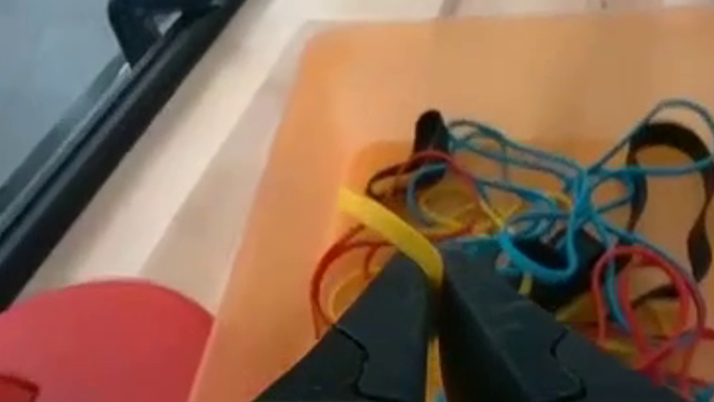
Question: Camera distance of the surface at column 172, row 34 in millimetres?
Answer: 401 mm.

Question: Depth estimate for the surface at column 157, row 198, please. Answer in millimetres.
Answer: 329 mm.

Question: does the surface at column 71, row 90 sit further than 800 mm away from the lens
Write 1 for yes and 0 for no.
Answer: 1

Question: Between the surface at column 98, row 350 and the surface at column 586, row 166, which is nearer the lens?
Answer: The surface at column 98, row 350.

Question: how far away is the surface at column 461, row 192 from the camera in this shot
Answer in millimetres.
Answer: 291 mm.

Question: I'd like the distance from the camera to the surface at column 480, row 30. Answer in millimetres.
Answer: 281 mm.

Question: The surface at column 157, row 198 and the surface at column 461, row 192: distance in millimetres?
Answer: 156 mm.

